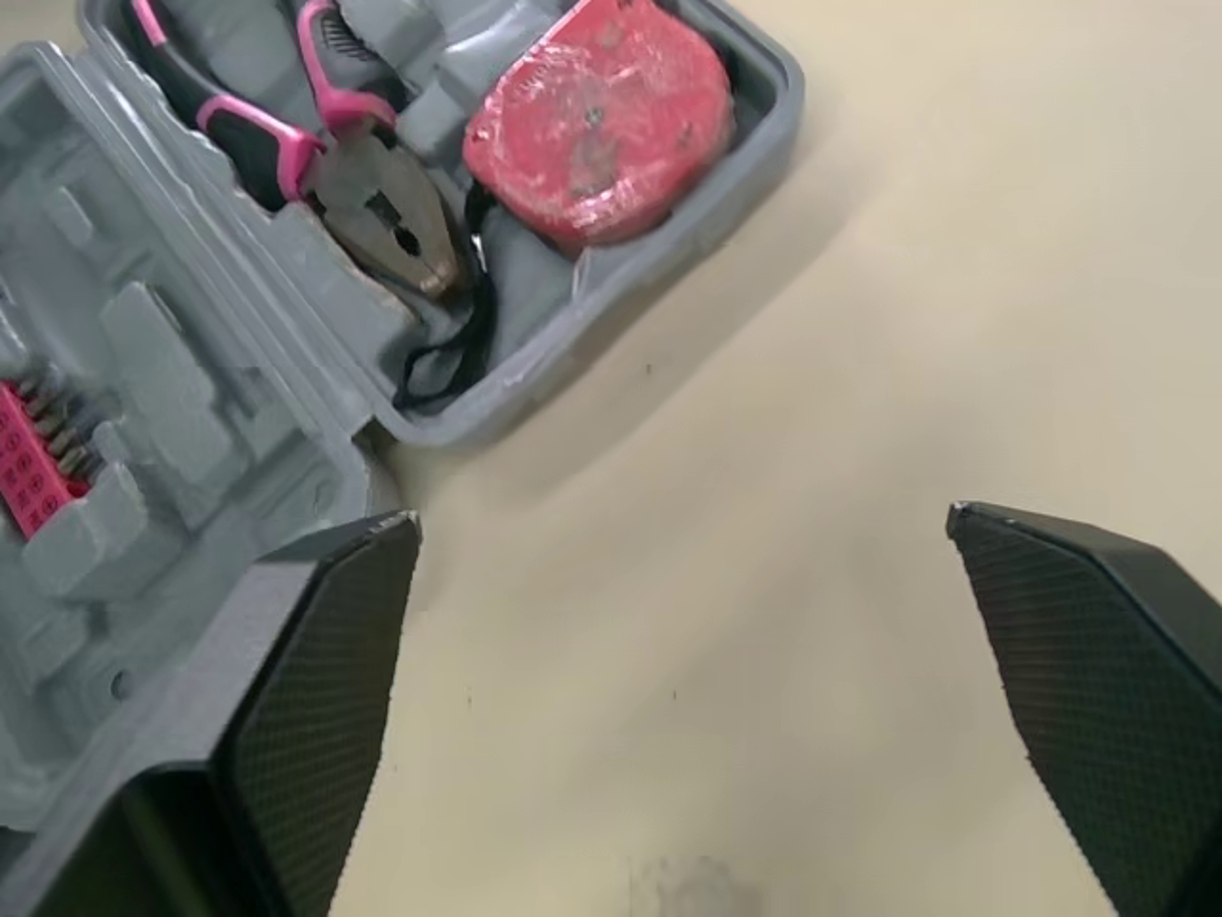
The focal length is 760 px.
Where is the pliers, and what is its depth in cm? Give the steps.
Position in the image: (371, 191)
Opposite edges: (245, 187), (386, 64)
Span in pixels = sqrt((386 - 245)^2 + (187 - 64)^2) = 187 px
True span ≈ 5.2 cm
Distance from the camera = focal length * true span / span in pixels = 760 * 5.2 / 187 = 21.1 cm
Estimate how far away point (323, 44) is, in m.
0.21
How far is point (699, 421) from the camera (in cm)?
17.5
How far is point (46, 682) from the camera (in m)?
0.19
